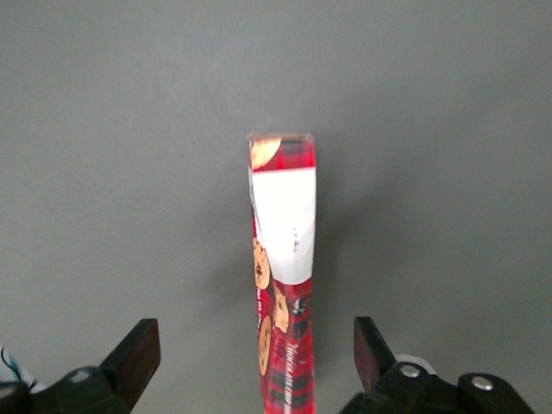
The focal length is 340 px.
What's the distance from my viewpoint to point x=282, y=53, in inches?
approx. 10.8 inches
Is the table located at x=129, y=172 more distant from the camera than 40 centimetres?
no
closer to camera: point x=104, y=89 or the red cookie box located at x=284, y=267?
the red cookie box located at x=284, y=267
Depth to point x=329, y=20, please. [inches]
approx. 10.6 inches
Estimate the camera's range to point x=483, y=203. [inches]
approx. 12.2 inches
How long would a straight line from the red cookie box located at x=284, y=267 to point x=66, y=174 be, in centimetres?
approx. 21.1 centimetres
